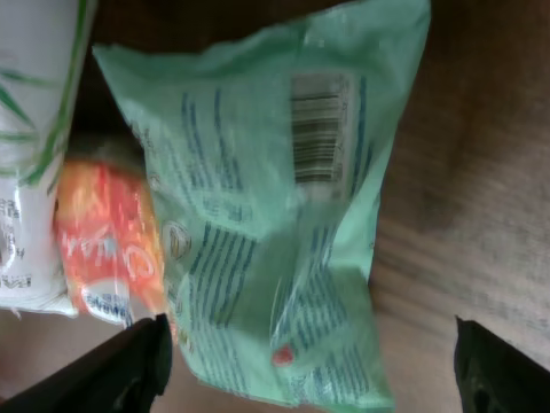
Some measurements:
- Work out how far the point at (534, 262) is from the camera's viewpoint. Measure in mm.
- Roughly 101 millimeters
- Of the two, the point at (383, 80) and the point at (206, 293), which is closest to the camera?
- The point at (383, 80)
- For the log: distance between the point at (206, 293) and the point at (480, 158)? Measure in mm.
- Roughly 82 millimeters
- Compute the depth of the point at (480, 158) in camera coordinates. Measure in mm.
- Roughly 94 millimeters
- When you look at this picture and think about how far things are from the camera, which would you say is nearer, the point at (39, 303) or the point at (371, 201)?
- The point at (371, 201)
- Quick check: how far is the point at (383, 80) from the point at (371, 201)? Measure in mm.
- Roughly 31 millimeters
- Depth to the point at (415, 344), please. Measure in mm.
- Roughly 133 millimeters
